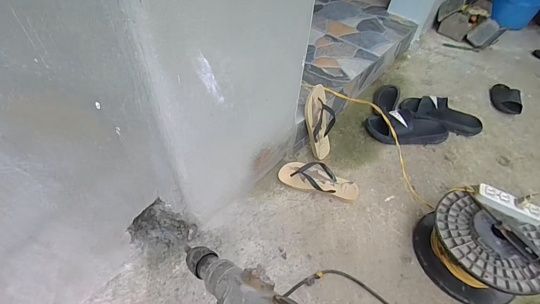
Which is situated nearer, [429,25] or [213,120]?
[213,120]

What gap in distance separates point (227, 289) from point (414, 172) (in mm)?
685

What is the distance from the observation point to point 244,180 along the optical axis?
74.8cm

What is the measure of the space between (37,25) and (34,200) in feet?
0.77

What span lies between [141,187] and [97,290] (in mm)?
262

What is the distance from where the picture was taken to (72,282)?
0.53 meters

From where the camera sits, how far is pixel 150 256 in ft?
2.14

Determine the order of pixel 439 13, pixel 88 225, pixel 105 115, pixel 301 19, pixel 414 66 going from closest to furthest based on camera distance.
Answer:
pixel 105 115 < pixel 88 225 < pixel 301 19 < pixel 414 66 < pixel 439 13

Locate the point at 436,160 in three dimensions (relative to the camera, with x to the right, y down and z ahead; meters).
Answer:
(0.537, 0.026, 0.916)

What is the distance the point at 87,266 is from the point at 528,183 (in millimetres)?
1174

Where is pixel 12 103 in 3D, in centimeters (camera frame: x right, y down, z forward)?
(-28.8, -5.4, 31.8)

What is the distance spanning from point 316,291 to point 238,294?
0.28 m

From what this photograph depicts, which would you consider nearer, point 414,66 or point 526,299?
point 526,299

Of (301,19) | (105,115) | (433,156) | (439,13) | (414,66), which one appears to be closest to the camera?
(105,115)

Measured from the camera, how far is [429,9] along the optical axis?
1329 mm

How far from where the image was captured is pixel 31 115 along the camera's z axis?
0.34 meters

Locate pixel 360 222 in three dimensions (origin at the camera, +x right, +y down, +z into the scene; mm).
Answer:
(245, 188, 767)

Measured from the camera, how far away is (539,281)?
0.57m

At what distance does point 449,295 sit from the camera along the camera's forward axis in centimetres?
64.7

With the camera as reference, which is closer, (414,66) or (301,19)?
(301,19)

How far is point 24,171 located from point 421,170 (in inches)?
36.44

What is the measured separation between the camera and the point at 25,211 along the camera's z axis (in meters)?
0.39

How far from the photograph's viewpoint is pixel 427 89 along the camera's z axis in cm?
115.1
